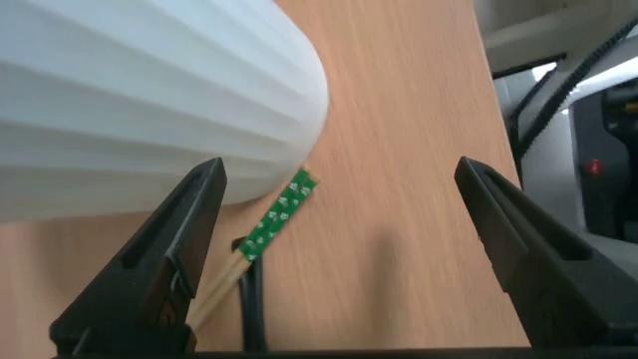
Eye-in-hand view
| the point at (600, 308) vs the point at (285, 179) farther | the point at (285, 179) |
| the point at (543, 239) distance to camera | 8.4 centimeters |
| the point at (139, 102) / the point at (543, 239) distance | 12.7 centimeters |
| the point at (508, 246) distance from lens | 9.1 centimeters |
